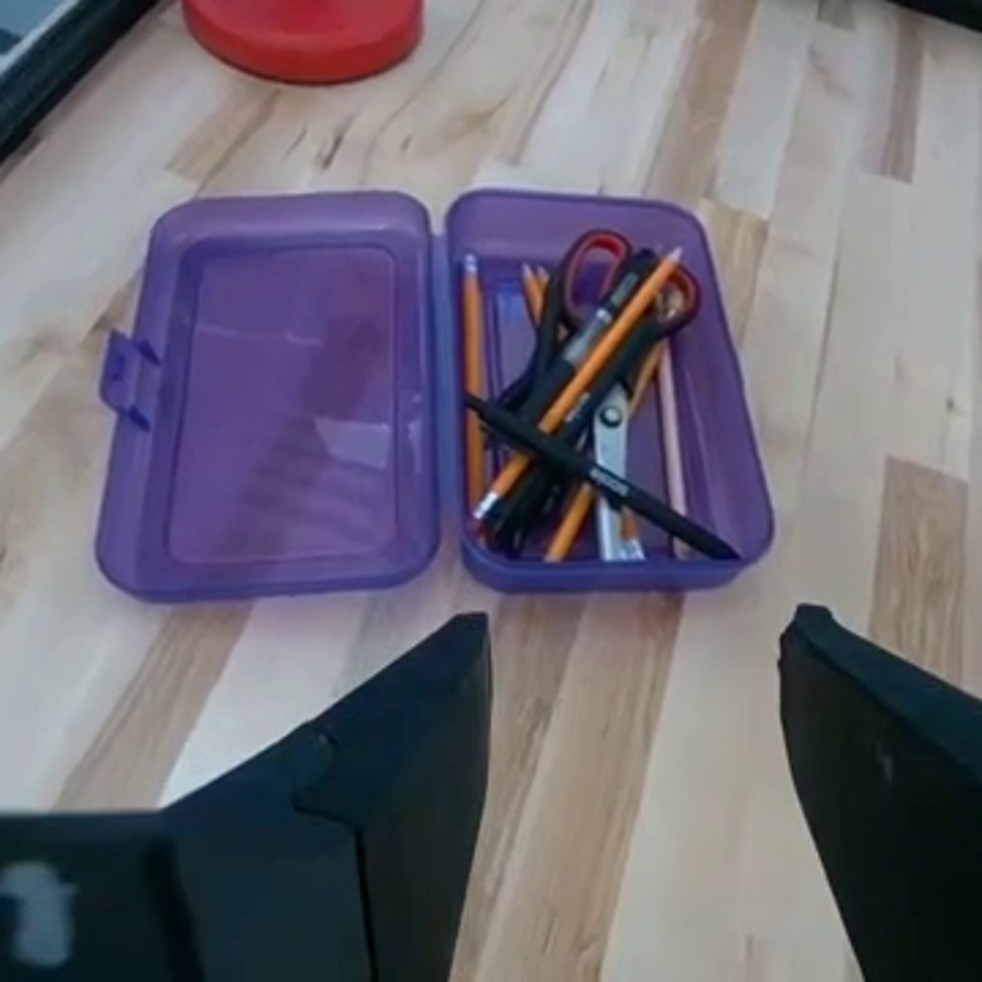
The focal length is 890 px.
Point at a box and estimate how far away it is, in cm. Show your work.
Location: (279, 377)
Endpoints: (104, 400), (742, 386)
Apparent size = √((742 - 104)² + (400 - 386)²) = 638 px
True size ≈ 29.0 cm
Depth = focal length × true size / apparent size = 890 × 29.0 / 638 = 40.5 cm
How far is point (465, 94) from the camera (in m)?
0.55
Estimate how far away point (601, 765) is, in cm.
36.1
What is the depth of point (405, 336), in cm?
44.1
